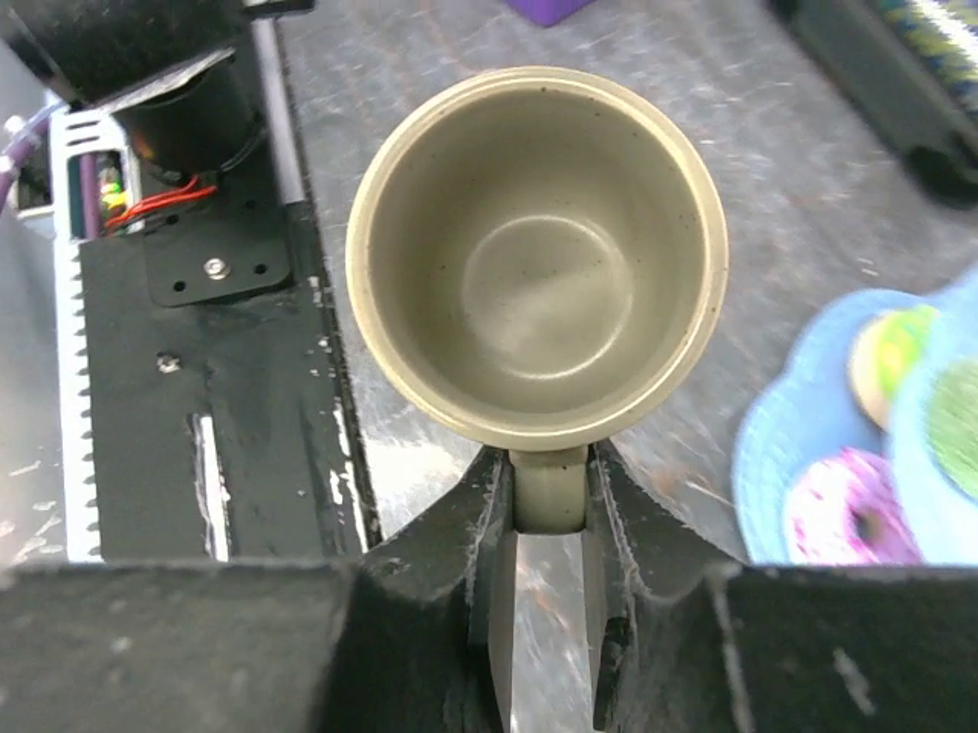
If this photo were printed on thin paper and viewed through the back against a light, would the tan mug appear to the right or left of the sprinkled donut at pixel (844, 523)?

Right

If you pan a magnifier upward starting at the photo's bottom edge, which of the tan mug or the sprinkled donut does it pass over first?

The sprinkled donut

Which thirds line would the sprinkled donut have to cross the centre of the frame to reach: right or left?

Left

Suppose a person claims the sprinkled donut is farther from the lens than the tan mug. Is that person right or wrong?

Right

